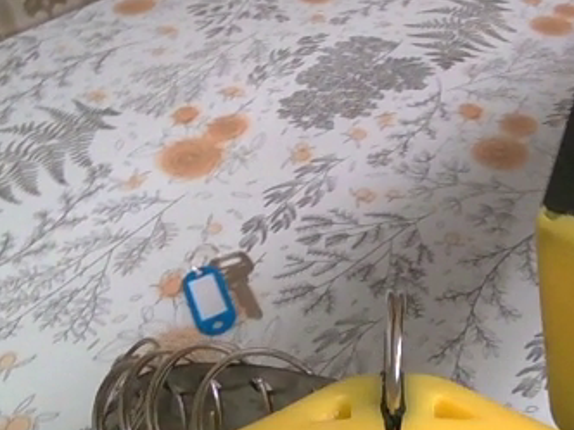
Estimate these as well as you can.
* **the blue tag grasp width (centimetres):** 2
